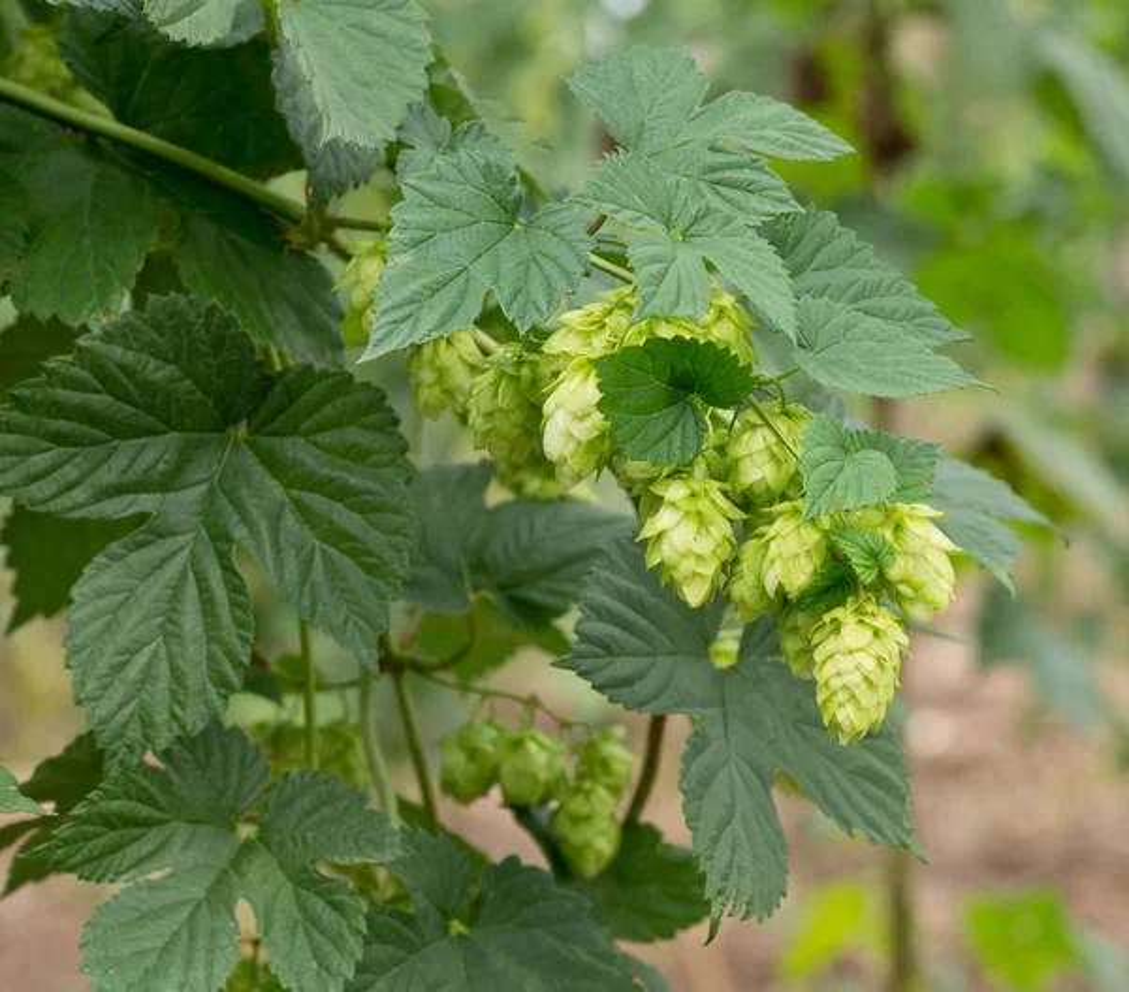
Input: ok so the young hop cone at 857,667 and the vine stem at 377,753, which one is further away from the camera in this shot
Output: vine stem
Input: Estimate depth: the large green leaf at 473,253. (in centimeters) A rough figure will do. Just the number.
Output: 50
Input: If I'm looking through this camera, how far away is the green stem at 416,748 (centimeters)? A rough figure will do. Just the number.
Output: 65
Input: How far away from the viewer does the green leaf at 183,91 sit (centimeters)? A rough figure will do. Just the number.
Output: 60
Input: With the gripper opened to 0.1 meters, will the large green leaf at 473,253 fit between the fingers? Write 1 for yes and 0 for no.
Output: 1
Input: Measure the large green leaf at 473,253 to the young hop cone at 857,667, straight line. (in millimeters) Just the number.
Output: 137
